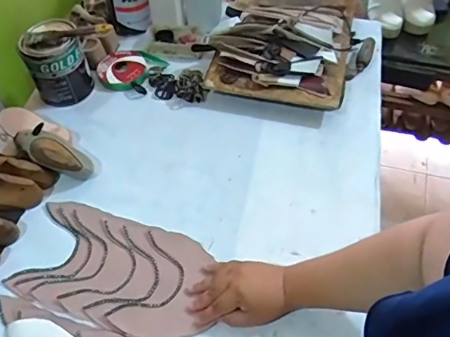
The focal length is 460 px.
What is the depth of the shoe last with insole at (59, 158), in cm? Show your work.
Edges: (14, 136), (94, 173)
True span: about 15.2 cm
Apparent span = sqrt((94 - 14)^2 + (173 - 136)^2) = 88 px
Depth = focal length * true span / apparent span = 460 * 15.2 / 88 = 79.5 cm
